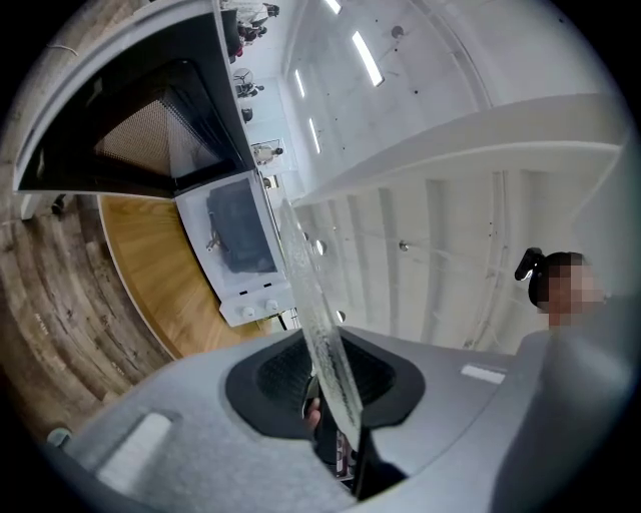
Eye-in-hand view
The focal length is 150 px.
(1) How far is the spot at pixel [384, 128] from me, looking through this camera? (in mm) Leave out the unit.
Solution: 2163
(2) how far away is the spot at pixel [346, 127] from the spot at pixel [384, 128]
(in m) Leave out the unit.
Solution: 1.142
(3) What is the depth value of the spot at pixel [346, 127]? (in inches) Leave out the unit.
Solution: 114.2
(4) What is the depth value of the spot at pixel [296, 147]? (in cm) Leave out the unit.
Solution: 426.1
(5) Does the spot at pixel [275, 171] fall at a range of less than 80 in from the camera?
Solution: No
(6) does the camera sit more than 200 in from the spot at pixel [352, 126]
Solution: No
